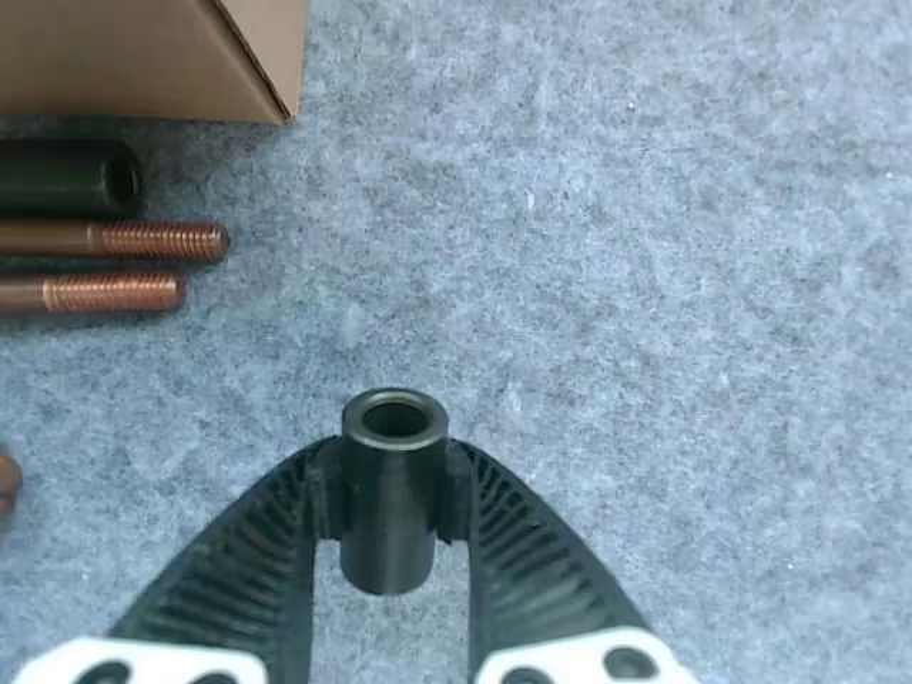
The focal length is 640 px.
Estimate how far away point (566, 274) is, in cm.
16.0
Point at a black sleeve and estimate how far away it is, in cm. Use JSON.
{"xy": [384, 542], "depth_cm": 11.5}
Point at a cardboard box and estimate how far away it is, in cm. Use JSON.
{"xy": [144, 59], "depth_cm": 13.1}
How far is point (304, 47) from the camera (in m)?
0.17
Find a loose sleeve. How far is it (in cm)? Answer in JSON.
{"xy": [64, 178], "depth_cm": 15.0}
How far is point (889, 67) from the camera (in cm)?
15.8
